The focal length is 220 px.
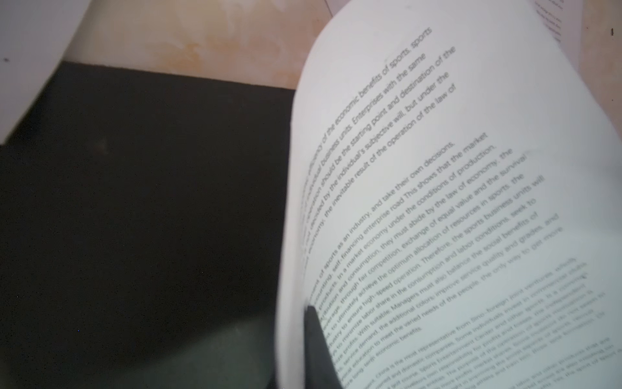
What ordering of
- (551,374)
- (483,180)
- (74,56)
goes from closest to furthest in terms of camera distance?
(74,56) → (483,180) → (551,374)

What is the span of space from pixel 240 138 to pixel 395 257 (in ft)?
0.330

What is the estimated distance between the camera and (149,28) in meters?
0.096

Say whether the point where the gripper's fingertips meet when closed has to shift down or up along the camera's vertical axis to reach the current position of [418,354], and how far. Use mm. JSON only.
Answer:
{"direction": "down", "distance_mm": 38}

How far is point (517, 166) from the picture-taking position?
4.23 inches

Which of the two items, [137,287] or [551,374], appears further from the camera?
[551,374]

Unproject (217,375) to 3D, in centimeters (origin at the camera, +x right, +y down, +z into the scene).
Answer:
(-4.2, 8.4, 10.9)

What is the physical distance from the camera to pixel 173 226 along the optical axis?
9.9 cm

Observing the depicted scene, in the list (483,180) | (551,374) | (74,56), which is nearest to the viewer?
(74,56)

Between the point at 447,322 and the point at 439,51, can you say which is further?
the point at 447,322

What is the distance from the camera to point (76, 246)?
0.087 meters

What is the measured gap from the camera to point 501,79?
0.104 metres

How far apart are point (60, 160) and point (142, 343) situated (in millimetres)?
78

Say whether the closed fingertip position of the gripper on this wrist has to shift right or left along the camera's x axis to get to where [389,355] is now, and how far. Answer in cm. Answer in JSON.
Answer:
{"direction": "right", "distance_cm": 5.3}

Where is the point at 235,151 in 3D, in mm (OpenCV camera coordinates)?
(-34, -20, 108)

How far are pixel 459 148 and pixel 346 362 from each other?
129mm

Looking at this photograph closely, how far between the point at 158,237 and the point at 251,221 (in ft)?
0.135

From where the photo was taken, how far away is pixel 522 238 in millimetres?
114

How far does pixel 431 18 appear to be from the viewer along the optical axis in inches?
3.98

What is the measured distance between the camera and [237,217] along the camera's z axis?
110 mm

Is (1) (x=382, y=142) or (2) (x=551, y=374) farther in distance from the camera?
(2) (x=551, y=374)

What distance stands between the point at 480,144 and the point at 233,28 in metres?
0.134

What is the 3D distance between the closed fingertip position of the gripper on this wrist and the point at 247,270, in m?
0.036

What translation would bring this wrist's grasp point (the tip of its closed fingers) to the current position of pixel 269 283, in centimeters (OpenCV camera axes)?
(-1.7, -0.6, 2.3)

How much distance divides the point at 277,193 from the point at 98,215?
2.98 inches

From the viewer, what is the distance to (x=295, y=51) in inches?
4.74

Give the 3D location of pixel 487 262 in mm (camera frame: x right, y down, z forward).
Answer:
(100, 35, 117)
